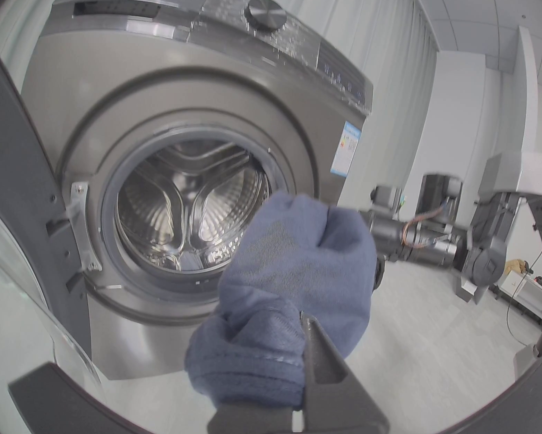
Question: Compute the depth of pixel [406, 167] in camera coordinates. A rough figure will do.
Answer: 1.8 m

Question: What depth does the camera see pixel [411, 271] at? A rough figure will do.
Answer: 1.3 m

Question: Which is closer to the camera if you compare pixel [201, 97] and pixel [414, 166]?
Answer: pixel [201, 97]

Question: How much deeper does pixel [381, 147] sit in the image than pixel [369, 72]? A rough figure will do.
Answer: 0.4 m

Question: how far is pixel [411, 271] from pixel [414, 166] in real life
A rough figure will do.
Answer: 1.4 m

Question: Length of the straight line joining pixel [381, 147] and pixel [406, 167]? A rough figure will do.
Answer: 0.8 m

